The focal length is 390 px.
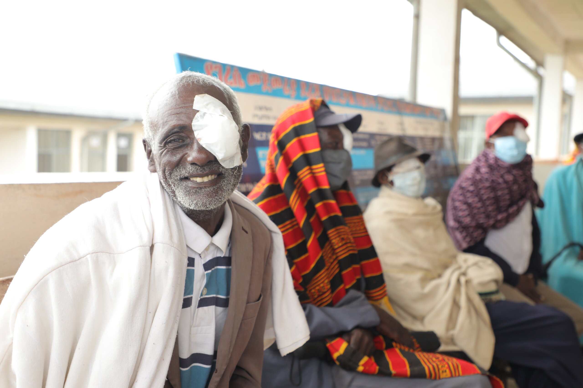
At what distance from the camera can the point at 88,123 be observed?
181 inches

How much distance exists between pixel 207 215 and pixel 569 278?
3.57 meters

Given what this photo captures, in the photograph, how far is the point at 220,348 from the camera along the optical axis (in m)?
1.21

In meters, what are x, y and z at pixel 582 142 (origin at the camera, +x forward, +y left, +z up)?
(4.05, -3.00, 0.54)

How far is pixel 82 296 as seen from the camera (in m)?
0.95

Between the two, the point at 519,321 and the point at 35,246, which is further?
the point at 519,321

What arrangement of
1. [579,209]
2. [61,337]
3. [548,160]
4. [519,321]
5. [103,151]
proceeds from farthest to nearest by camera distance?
[548,160], [103,151], [579,209], [519,321], [61,337]

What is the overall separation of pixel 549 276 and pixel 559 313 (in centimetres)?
142

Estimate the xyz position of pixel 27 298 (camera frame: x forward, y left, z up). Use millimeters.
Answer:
(876, 588, -233)

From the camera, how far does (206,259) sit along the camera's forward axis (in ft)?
4.19

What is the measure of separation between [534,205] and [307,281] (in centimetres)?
272

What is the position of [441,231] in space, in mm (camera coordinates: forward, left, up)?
(2740, -1045, -264)

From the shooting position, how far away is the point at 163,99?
3.90 ft

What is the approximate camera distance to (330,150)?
6.63 feet

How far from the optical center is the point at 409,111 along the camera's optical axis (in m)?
4.25

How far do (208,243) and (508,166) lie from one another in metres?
3.02

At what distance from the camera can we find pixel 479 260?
2.66 meters

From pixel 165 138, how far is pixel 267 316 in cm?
75

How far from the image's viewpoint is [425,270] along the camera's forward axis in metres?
2.39

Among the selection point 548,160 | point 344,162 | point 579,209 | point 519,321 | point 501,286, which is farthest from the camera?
point 548,160

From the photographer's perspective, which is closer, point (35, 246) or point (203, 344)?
point (35, 246)

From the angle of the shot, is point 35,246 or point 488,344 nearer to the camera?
point 35,246

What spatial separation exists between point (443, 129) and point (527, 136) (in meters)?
1.54
